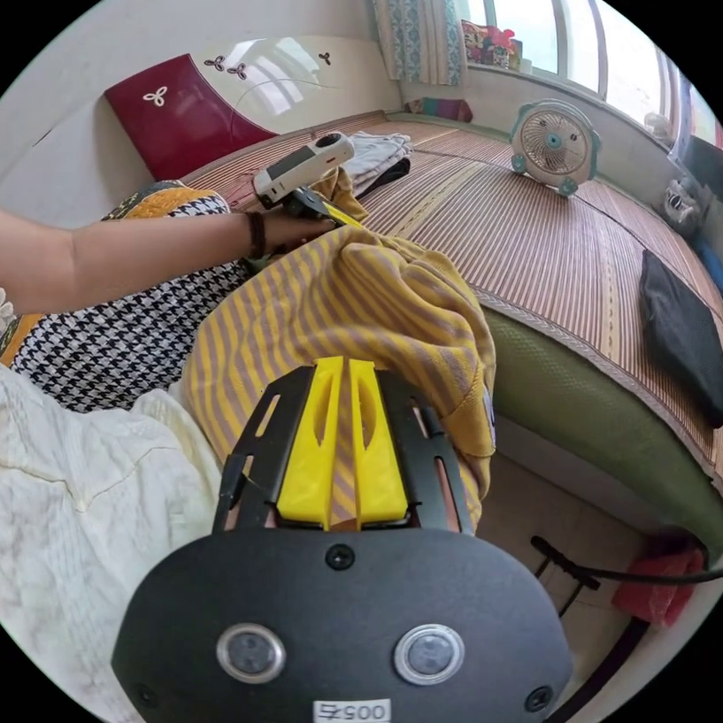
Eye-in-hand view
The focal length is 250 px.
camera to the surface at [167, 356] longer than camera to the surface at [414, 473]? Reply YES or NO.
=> YES.
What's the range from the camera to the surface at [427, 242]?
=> Roughly 466 millimetres.
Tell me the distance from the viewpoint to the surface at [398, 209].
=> Roughly 529 millimetres.
